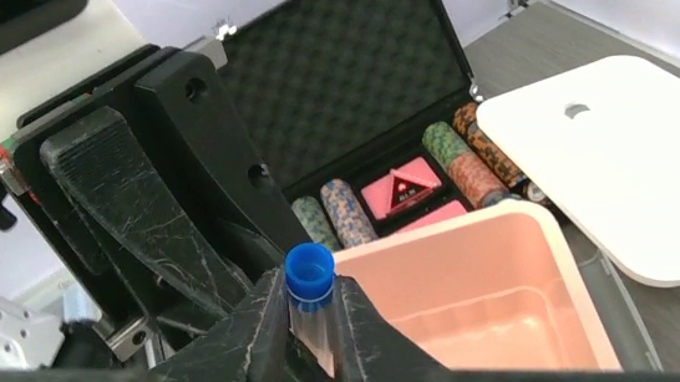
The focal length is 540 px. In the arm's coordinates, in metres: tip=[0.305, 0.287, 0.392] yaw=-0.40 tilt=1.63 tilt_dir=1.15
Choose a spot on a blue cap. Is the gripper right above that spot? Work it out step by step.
Blue cap: at (310, 259)
Spot straight below the gripper: (308, 284)
Gap right in the picture ≈ 0.005 m
Gap up in the picture ≈ -0.001 m
Picture right, in the arm's axes = (cos(yaw), sin(yaw)) = (cos(-0.40), sin(-0.40)) = (0.921, -0.389)
Picture up, in the arm's axes = (-sin(yaw), cos(yaw)) = (0.389, 0.921)
Move = gap right * picture right + gap up * picture up = 0.005 * (0.921, -0.389) + (-0.001) * (0.389, 0.921) = (0.004, -0.003) m
Goal = tip + move = (0.305, 0.287) + (0.004, -0.003) = (0.309, 0.284) m
Length of the move = sqrt(0.004^2 + (-0.003)^2) = 0.005 m
Lined up (within 0.02 m)? 0.005 < 0.02, so yes
